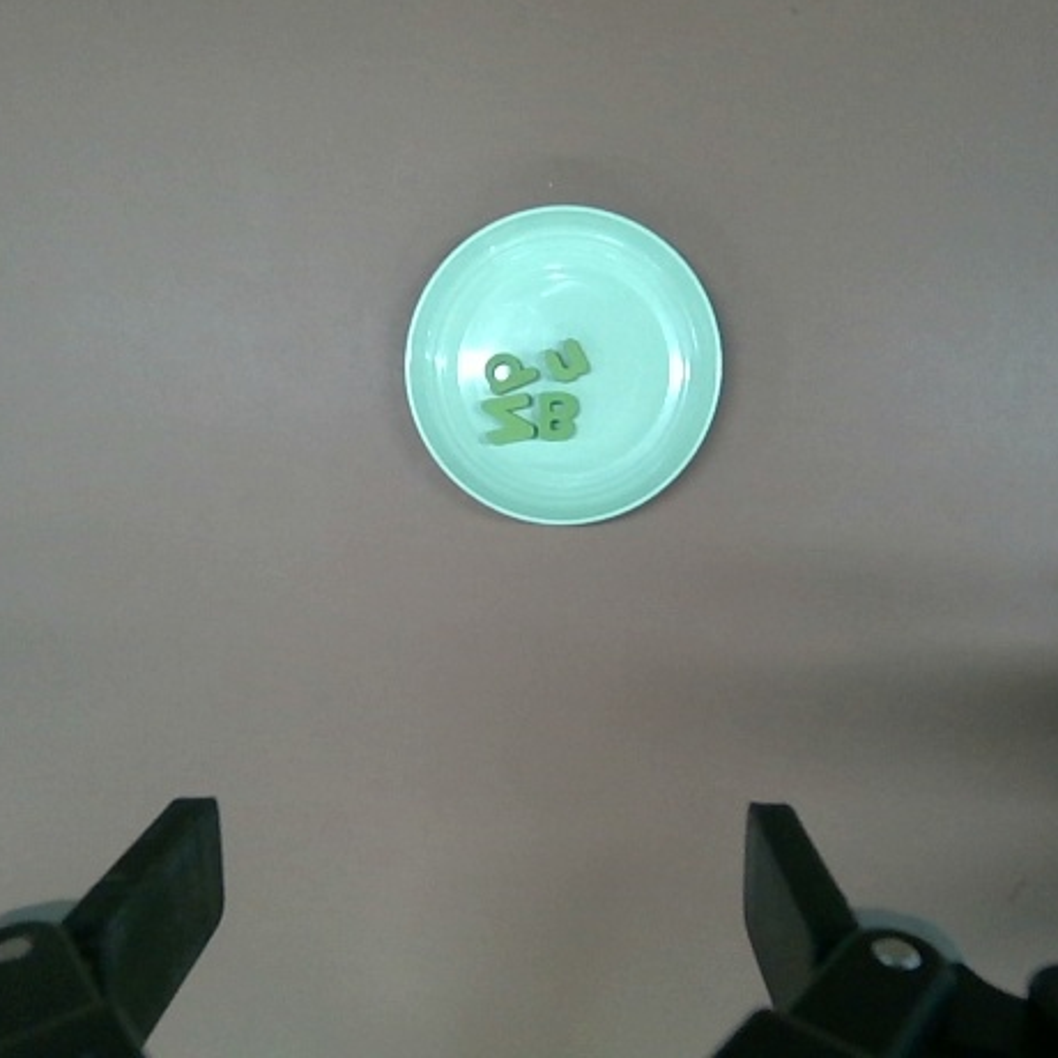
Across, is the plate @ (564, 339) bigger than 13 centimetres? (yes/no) Yes
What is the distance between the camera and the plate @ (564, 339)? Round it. In camera coordinates, the plate @ (564, 339) has a depth of 0.58 metres.
